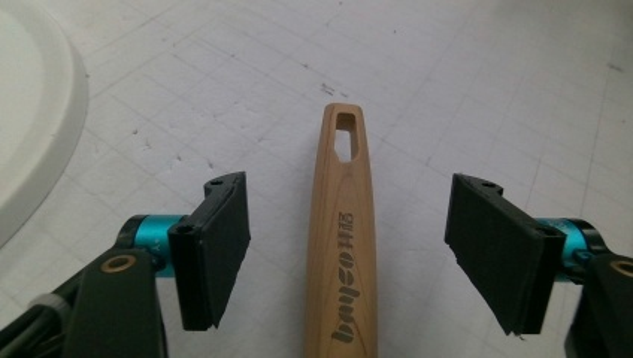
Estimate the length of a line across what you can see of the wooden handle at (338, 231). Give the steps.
Physical size ≈ 2.1 cm
Edge pixels: (311, 231), (373, 231)
Apparent size = 373 - 311 = 62 px
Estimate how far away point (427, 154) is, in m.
0.159
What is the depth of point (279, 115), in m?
0.161
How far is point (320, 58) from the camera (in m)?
0.186
